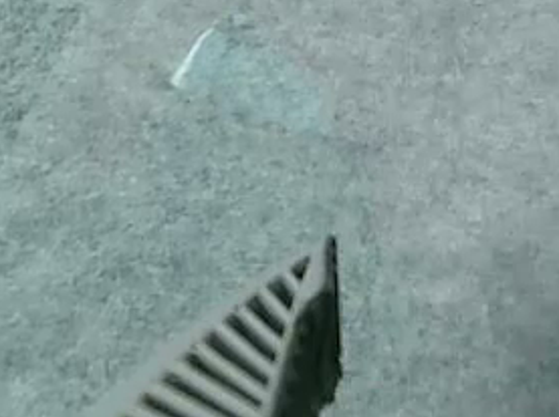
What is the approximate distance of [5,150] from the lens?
0.802 feet

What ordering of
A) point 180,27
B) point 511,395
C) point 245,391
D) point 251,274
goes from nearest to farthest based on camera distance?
point 245,391
point 511,395
point 251,274
point 180,27

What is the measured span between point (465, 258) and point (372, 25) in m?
0.068

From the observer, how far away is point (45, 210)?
0.234 m

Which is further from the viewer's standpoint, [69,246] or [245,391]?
[69,246]

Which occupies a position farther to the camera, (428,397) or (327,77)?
(327,77)

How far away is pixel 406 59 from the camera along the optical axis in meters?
0.223

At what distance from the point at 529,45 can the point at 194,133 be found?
86 millimetres

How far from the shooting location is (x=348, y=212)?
0.211 metres

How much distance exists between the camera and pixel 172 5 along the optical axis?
24.9cm

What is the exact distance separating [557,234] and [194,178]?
88 millimetres

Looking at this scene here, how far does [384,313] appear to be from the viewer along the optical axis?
200 mm

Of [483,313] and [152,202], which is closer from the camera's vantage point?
[483,313]

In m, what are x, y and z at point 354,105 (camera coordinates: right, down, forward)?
(0.018, -0.025, 0.222)

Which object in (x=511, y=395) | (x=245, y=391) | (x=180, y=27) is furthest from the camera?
(x=180, y=27)

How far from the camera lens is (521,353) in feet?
0.617

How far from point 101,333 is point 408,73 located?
0.306ft

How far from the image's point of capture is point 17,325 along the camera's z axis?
223 mm

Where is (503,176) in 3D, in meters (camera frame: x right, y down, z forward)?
(0.051, -0.007, 0.204)

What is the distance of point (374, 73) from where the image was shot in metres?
0.224

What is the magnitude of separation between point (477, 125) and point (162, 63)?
0.085 metres

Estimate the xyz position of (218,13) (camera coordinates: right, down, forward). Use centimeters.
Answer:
(-1.6, -5.2, 24.4)
